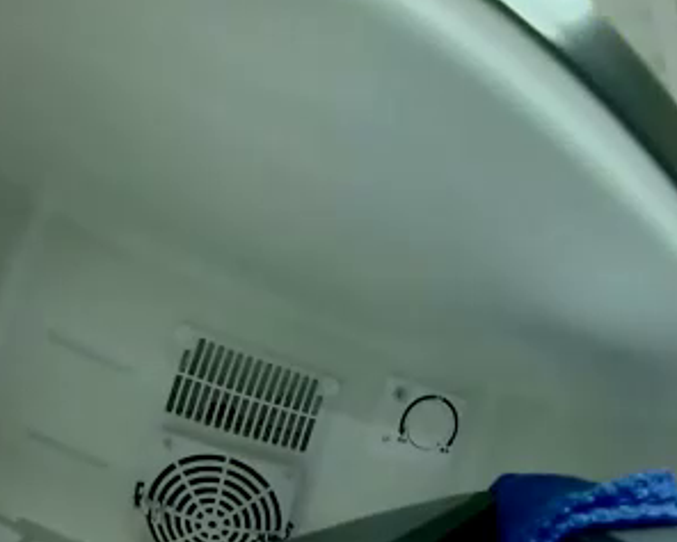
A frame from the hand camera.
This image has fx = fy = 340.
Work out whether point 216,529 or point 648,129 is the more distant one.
point 216,529
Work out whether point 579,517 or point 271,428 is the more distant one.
point 271,428
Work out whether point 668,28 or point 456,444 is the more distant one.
point 668,28
